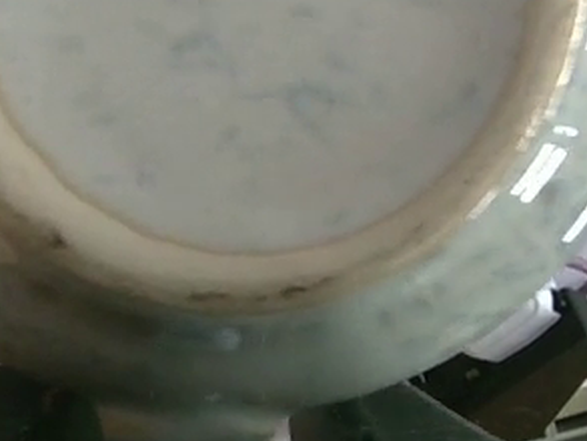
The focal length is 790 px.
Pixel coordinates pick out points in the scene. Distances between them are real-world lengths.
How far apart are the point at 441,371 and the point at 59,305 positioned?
419 millimetres

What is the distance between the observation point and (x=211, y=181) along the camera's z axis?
2.49 inches

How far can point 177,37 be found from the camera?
60mm

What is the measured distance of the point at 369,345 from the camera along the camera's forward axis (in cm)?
7.3

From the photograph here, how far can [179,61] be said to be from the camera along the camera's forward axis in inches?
2.38

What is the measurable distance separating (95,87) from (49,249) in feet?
0.046

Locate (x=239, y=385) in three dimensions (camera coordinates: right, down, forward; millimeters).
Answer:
(-5, 16, 75)

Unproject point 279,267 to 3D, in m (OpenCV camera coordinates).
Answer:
(-0.001, 0.004, 0.064)

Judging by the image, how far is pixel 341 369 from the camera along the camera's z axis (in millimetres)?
75

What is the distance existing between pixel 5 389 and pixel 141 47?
0.049m

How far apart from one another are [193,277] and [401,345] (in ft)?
0.072

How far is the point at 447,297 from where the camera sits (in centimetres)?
7.1

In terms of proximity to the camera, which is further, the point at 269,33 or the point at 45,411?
the point at 45,411

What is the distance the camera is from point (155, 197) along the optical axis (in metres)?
0.063

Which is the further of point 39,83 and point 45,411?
point 45,411

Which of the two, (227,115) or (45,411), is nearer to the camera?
(227,115)

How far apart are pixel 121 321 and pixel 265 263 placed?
14 mm

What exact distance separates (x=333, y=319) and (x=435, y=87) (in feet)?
0.069

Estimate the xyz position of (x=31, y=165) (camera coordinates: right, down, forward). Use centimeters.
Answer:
(-2.1, -0.4, 6.1)

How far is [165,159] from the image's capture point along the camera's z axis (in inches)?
2.46

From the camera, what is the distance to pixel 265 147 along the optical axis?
0.063 m
